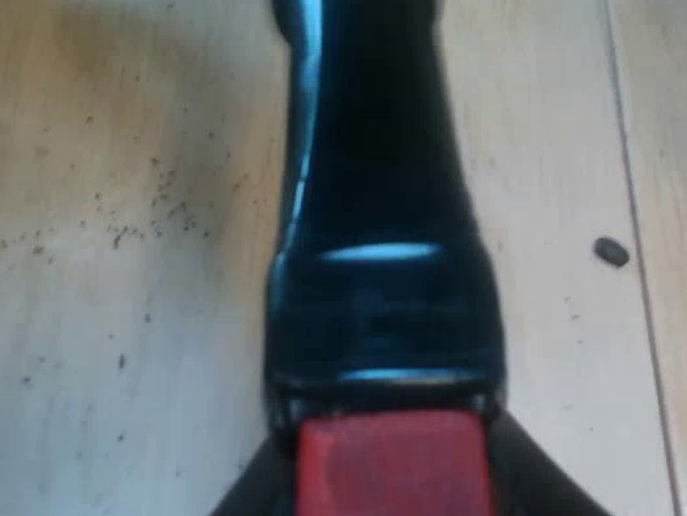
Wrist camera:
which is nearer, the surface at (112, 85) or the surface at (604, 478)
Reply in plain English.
The surface at (604, 478) is nearer.
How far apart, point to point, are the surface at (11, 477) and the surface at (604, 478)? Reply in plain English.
Roughly 0.183 m.
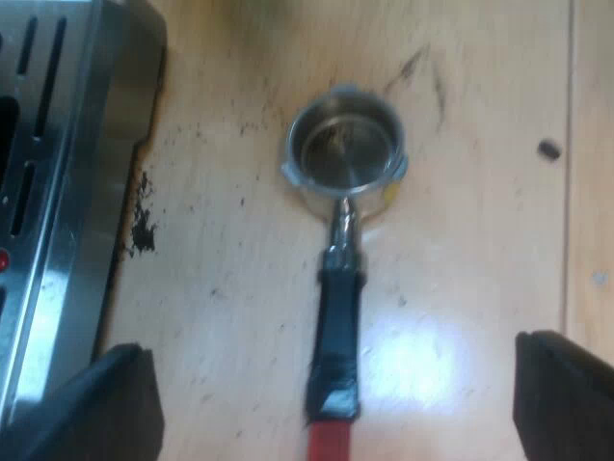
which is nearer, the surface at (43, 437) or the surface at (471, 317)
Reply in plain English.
The surface at (43, 437) is nearer.
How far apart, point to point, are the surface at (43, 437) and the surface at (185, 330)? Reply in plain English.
Roughly 0.236 m.
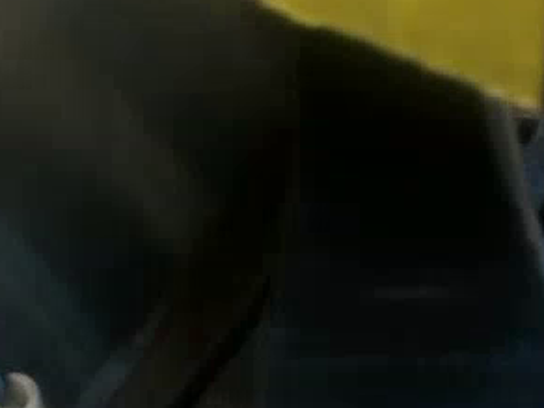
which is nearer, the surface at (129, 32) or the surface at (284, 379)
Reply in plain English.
The surface at (284, 379) is nearer.
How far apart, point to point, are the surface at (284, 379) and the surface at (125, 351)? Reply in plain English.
Roughly 0.156 m.
